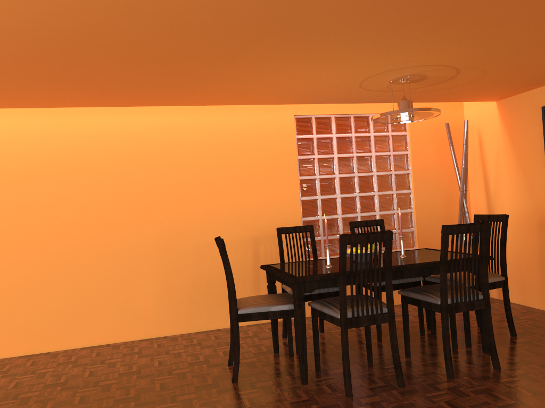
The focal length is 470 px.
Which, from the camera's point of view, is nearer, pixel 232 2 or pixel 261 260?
pixel 232 2

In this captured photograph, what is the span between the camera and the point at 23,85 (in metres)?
2.57

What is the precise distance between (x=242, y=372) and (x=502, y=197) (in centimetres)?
269

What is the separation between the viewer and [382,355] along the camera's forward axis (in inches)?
114

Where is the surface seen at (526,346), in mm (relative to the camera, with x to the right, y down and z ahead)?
(1547, 868, 2878)

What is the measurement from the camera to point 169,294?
3705mm

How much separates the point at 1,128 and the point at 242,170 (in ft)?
5.92

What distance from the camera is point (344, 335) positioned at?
2.34 meters

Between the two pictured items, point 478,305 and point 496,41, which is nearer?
point 496,41

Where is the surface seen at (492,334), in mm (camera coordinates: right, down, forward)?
(1189, 711, 2557)

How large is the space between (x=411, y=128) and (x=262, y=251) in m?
1.76

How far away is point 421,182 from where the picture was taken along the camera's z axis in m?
4.30

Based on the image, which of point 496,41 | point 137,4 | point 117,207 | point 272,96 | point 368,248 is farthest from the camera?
point 117,207

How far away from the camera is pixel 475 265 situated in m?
2.55

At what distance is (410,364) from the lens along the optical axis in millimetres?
2702

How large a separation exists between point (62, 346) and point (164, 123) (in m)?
1.85

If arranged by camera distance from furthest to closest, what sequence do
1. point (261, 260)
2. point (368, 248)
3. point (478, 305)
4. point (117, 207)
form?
point (261, 260) > point (117, 207) > point (368, 248) > point (478, 305)

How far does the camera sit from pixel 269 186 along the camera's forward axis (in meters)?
3.93

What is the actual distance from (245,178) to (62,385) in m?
1.97

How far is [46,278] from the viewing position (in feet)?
11.4

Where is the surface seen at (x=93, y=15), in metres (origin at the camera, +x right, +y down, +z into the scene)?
(-0.66, -0.70, 1.74)

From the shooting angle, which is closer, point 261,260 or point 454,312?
point 454,312

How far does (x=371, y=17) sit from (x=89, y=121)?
2435 mm
